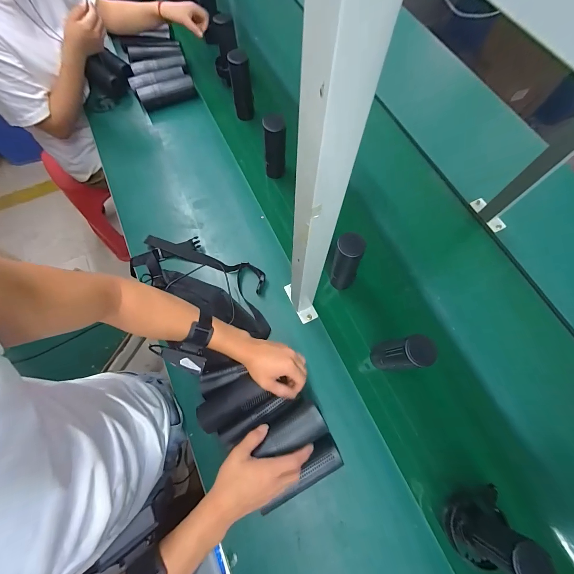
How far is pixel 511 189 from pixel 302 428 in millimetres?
693

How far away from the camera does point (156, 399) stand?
486 mm

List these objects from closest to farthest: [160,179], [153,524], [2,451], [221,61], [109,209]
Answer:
[2,451]
[153,524]
[160,179]
[221,61]
[109,209]

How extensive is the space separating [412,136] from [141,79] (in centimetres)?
82.6

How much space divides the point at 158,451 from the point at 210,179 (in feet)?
2.131

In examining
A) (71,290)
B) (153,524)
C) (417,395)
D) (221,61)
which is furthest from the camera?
(221,61)

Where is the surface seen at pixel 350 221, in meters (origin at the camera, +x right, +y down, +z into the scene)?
(0.162, -0.167, 0.703)

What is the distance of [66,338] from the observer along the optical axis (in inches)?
22.44

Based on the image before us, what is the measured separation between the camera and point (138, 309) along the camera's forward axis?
1.311 ft

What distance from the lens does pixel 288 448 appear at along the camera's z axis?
17.08 inches

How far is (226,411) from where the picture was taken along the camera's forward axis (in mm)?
492

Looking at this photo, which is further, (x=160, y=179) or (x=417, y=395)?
(x=160, y=179)

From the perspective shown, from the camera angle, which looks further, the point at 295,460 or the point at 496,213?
the point at 496,213

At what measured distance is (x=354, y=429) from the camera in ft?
1.824

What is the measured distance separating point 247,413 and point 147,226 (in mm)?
515

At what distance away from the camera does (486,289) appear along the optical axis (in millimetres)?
652

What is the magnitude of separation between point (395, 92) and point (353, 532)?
1.029 meters

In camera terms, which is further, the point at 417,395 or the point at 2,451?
the point at 417,395

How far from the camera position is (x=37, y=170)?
5.726 feet

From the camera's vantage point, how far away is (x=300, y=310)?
0.627 metres

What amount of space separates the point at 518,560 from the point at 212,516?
1.301ft

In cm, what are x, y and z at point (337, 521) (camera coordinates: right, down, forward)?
(9.2, 43.1, 50.9)

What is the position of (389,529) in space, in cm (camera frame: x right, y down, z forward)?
(18.8, 44.2, 50.5)
